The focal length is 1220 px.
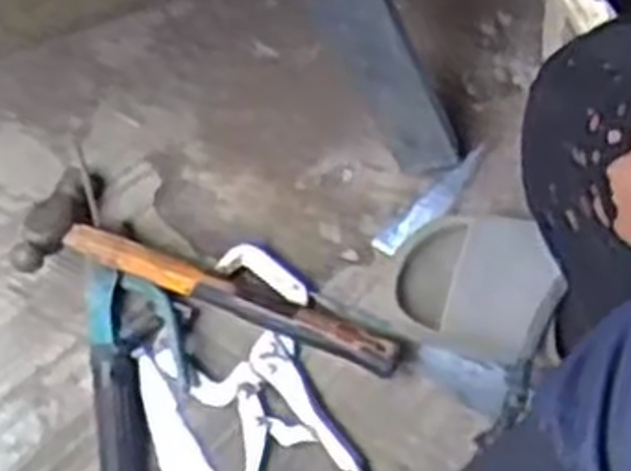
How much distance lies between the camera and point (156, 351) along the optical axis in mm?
1015

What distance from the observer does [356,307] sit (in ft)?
3.356

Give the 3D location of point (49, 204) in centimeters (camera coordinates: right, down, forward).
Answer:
(-21.8, -2.6, 102.2)

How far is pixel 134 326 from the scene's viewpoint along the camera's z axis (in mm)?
1016

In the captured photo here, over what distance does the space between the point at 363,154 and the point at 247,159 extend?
100mm

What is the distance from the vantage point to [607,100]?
1.450ft

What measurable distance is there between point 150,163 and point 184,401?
0.670 ft

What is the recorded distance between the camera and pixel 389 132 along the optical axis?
40.75 inches

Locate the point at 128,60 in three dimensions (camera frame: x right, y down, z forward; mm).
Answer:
(-163, -154, 1077)

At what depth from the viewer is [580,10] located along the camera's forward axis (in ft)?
2.282

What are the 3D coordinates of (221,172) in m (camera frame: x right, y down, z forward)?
(-0.081, -0.054, 1.055)

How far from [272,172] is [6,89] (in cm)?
24.2

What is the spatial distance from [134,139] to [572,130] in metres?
0.665

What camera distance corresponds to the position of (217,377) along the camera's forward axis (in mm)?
1018

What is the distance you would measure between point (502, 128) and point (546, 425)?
680 mm

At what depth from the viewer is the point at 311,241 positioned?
104.5 centimetres

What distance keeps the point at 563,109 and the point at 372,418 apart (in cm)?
59.3

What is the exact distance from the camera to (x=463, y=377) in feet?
3.293
